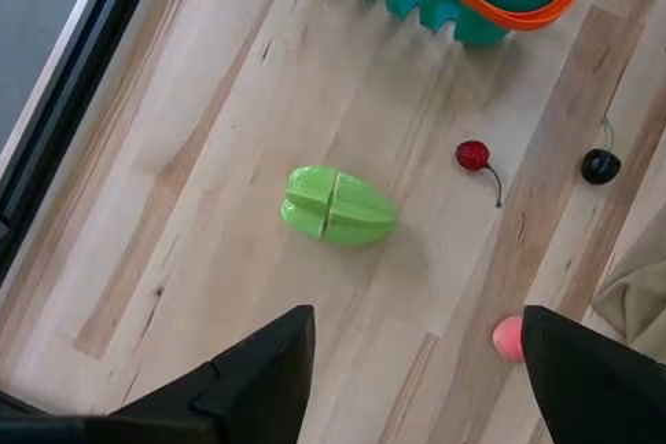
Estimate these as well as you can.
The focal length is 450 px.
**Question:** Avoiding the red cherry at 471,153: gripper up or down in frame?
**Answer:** down

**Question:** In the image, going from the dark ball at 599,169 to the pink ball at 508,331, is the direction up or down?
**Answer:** down

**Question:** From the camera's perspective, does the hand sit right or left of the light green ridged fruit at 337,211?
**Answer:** right

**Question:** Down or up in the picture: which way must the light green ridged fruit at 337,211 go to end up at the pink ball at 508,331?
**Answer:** down

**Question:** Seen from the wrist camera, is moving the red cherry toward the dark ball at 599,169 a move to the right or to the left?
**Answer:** right

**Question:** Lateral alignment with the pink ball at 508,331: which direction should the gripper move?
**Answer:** right

